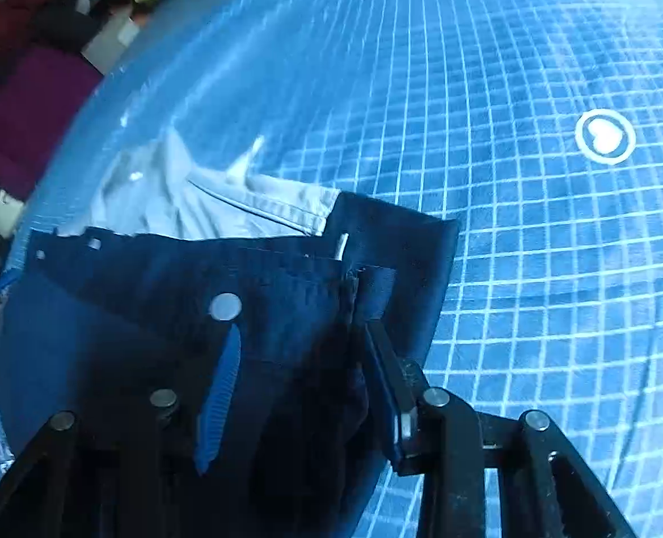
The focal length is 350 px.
- Depth of the blue checked bedsheet at pixel <556, 240> from the viewer, in inches?
- About 4.9 inches
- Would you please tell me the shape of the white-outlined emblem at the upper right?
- A circle
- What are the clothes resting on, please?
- They are resting on a blue sheet with a pattern of pale grid lines.
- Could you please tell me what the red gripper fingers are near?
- The gripper is black; it's near dark cloth.
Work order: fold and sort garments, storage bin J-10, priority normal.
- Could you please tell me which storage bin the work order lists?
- Storage bin J-10
- Find the distance between the spot at <544, 296> and the camera. (Unit: inches)
- About 4.7 inches
- Is the pale grey garment at pixel <211, 205> more than 5 inches from where the picture was taken? Return a boolean.
- True
- Distance from camera to the spot at <552, 396>: does it exceed 3 inches? Return a boolean.
- True
